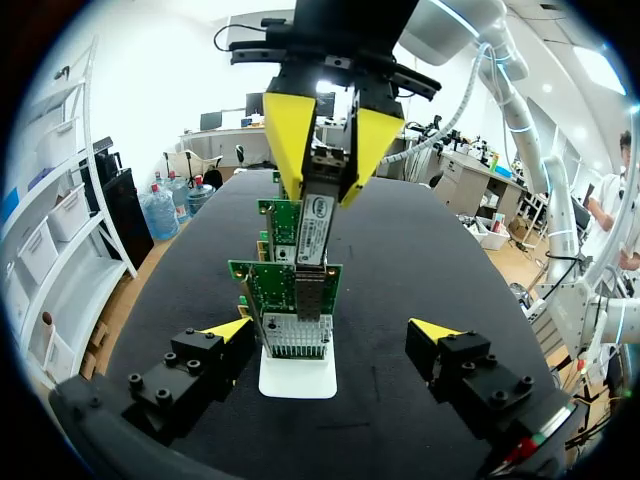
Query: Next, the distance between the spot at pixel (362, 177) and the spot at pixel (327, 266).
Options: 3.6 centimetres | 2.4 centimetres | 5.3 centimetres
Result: 5.3 centimetres
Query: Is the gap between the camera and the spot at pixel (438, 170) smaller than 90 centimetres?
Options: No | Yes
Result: No
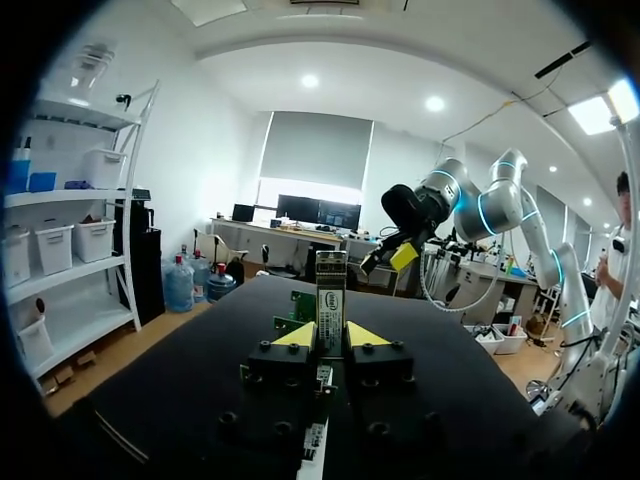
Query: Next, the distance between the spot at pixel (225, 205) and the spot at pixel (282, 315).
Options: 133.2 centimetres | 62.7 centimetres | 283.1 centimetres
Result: 283.1 centimetres
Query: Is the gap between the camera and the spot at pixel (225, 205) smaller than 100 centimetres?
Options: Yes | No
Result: No
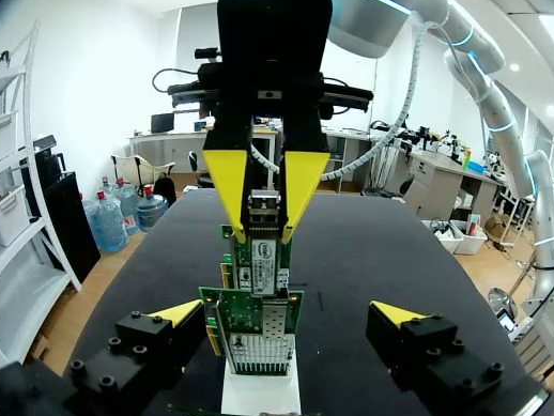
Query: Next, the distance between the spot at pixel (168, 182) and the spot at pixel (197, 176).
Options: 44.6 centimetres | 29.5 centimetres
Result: 29.5 centimetres
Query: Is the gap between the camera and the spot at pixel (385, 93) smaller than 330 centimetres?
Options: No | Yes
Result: Yes
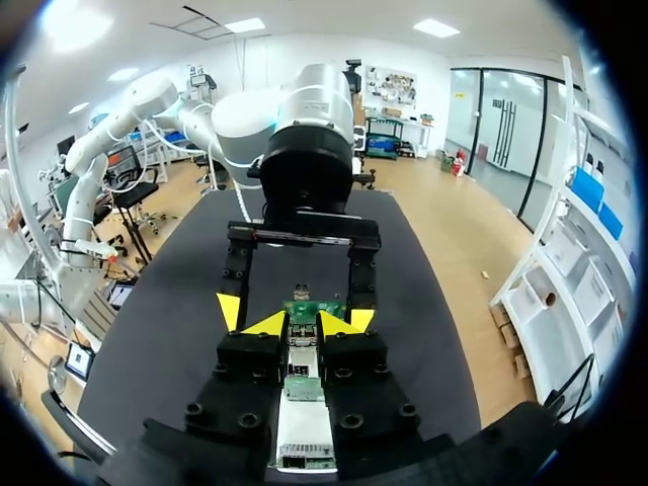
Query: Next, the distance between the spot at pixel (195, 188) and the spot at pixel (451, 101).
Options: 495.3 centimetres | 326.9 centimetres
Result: 495.3 centimetres
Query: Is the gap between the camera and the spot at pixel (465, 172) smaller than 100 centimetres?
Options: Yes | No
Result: No
